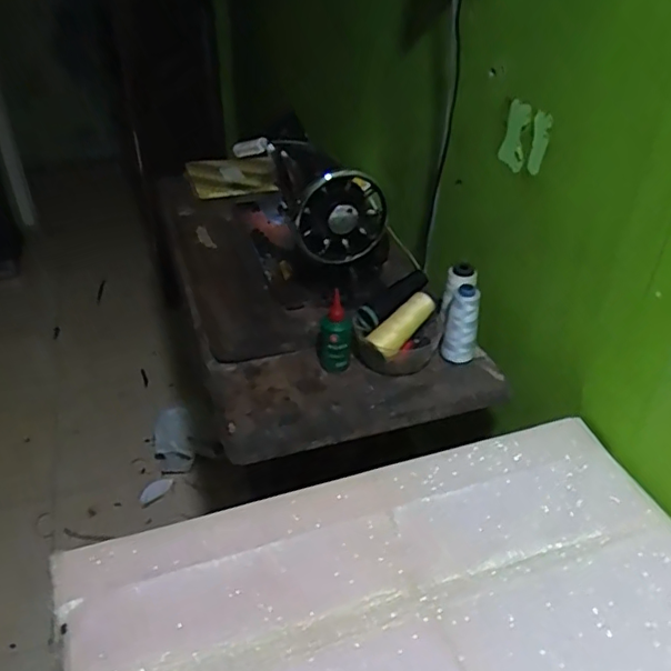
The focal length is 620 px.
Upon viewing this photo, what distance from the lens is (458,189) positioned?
3.073 feet

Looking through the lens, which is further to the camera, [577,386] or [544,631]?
[577,386]

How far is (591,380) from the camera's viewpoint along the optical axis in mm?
736

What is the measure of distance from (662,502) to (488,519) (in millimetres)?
189

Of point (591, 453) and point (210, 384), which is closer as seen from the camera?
point (591, 453)

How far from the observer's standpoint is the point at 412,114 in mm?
1074

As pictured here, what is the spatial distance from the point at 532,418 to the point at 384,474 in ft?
0.776

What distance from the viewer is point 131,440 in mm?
1715

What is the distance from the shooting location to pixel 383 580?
0.597 m

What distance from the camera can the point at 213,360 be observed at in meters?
0.845

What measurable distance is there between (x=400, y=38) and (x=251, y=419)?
0.642 metres

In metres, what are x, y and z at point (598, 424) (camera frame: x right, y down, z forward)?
(0.309, 0.105, 0.731)

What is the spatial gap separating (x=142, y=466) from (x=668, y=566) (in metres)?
1.303

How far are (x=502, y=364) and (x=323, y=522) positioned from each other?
36.3 cm

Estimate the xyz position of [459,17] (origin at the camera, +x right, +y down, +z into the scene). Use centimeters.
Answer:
(15.7, -40.2, 78.6)

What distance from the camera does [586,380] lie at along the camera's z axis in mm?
745

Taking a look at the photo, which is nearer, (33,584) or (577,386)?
(577,386)

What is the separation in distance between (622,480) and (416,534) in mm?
244

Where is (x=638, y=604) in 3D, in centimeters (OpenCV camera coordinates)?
(28.1, 25.0, 57.8)

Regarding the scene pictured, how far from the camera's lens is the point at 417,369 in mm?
837

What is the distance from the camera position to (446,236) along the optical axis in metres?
0.965

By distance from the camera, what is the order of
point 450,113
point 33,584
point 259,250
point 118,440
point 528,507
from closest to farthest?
1. point 528,507
2. point 450,113
3. point 259,250
4. point 33,584
5. point 118,440

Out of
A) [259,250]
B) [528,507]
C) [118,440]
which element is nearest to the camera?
[528,507]
